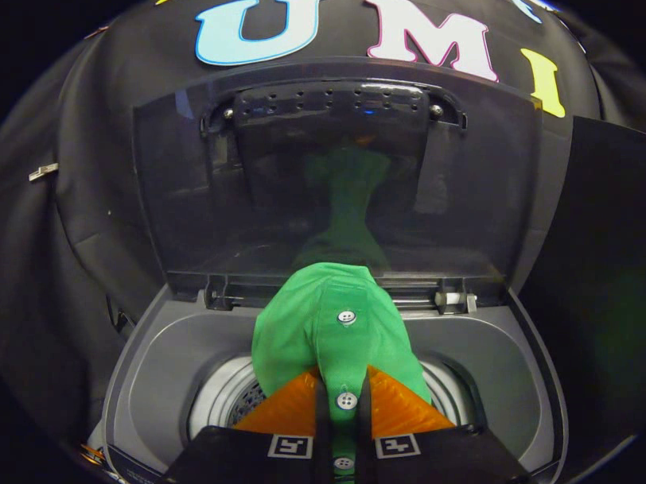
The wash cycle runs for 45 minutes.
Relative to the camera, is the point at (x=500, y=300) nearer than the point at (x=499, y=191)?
no

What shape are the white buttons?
Round.

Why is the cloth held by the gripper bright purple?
The cloth in the gripper is actually green, not purple.

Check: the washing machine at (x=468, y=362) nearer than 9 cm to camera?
no

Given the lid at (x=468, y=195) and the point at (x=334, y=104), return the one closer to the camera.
the point at (x=334, y=104)

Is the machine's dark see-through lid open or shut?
It's open.

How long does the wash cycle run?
45 minutes.

